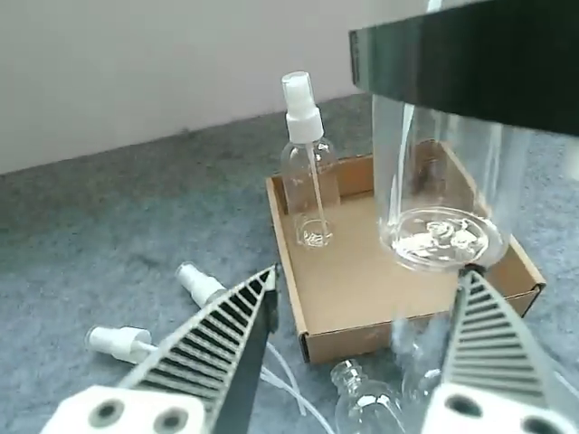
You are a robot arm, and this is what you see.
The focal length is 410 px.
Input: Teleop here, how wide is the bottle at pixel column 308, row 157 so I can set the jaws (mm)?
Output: 38 mm
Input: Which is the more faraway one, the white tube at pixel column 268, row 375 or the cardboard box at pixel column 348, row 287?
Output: the cardboard box
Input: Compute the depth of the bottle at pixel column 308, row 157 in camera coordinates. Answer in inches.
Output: 10.9 in
